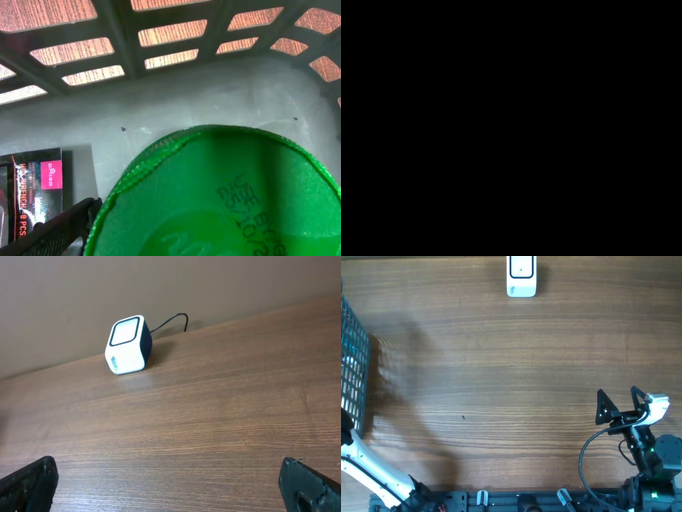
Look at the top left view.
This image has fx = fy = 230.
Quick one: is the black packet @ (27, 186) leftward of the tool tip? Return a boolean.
true
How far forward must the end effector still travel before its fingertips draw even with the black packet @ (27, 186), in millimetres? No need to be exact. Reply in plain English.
It's 19 mm.
